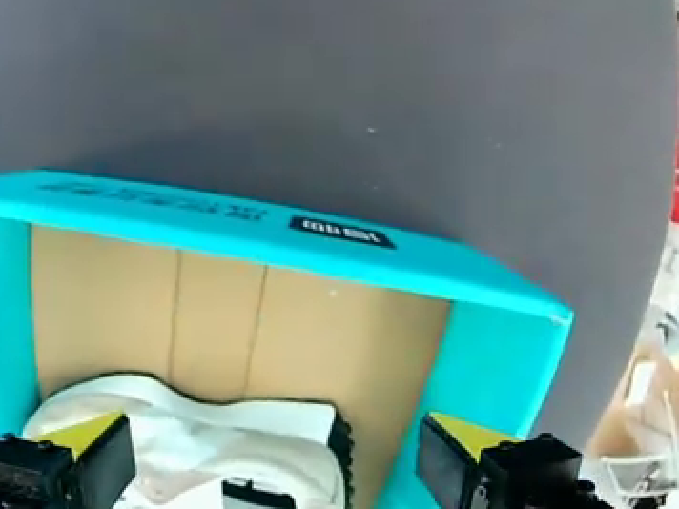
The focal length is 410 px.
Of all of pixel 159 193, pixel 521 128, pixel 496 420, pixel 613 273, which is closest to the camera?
pixel 496 420

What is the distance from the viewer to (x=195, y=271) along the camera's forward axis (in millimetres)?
285

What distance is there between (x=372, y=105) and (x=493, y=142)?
9.6 cm

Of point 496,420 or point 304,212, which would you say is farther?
point 304,212

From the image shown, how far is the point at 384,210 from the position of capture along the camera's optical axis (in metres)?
0.29

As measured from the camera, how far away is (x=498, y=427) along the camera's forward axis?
195 mm

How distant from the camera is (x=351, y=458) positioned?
31.8cm

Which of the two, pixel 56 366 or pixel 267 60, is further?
pixel 56 366

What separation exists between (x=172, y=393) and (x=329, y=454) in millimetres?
135

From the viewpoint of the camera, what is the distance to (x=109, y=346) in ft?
0.96

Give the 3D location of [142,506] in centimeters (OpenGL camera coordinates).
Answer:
(-13.4, -18.1, -22.1)

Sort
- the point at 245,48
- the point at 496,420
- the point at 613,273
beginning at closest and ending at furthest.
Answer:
the point at 496,420, the point at 245,48, the point at 613,273

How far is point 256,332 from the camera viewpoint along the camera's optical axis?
0.978 ft

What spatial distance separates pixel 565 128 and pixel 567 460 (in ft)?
0.98

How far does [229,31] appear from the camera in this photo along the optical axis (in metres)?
0.26

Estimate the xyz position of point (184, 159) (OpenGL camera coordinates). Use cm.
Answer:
(-11.2, 7.1, -27.3)

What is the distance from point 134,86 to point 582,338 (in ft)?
1.45

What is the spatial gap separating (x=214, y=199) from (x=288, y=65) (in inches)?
4.37

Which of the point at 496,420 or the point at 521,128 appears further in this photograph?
the point at 521,128

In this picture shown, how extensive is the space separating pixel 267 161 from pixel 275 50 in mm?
83

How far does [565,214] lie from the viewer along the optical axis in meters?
0.30

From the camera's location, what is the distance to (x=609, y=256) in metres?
0.31

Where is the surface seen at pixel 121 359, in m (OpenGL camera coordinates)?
(-0.182, -0.089, -0.296)
